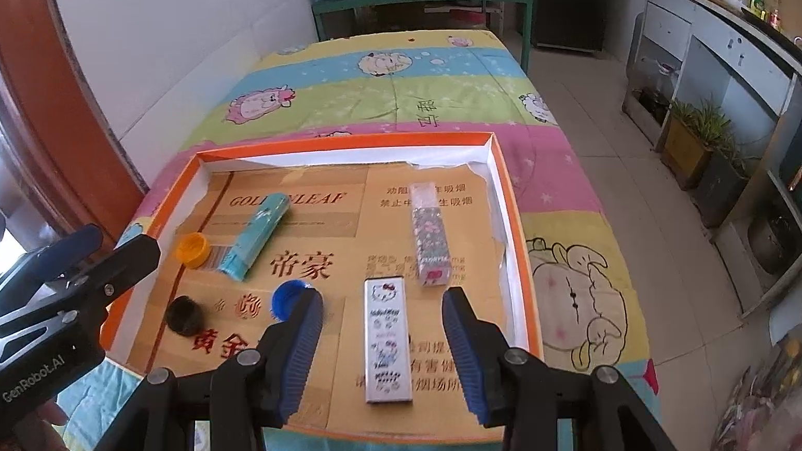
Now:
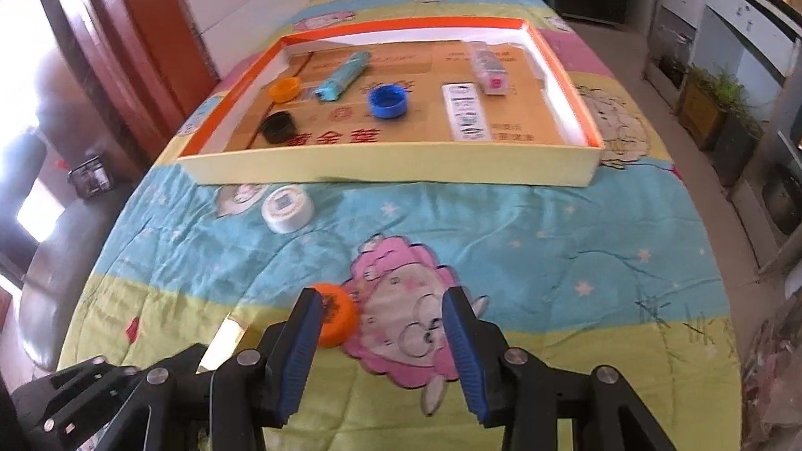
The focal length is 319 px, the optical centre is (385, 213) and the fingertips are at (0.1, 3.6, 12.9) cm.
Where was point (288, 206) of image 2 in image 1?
[199, 445]
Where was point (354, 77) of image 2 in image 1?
[266, 239]
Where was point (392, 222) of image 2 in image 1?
out of view
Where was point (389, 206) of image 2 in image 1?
out of view
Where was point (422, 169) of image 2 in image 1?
[325, 425]
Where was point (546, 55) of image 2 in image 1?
[510, 204]
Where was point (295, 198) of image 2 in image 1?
[204, 438]
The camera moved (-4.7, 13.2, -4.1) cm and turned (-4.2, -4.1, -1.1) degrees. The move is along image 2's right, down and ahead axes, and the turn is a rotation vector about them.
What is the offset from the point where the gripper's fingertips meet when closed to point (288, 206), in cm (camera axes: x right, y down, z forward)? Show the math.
Same point in image 1: (199, 445)
Lens distortion: too large to triangulate
Depth ≈ 18.8 cm
Right of the camera ≈ -5.9 cm
Down from the camera ≈ -0.4 cm
Offset = (right, down, depth) - fingertips = (-5.9, -0.4, 18.8) - (0.1, 3.6, 12.9) = (-6.0, -4.0, 5.9) cm
If I closed now, would that point be between the fingertips? no
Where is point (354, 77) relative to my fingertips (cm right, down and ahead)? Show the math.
Same point in image 1: (266, 239)
Lens distortion: too large to triangulate
Depth ≈ 28.3 cm
Right of the camera ≈ -3.0 cm
Down from the camera ≈ -12.9 cm
Offset = (right, down, depth) - fingertips = (-3.0, -12.9, 28.3) - (0.1, 3.6, 12.9) = (-3.1, -16.5, 15.4) cm
If I closed now, would that point be between the fingertips? no
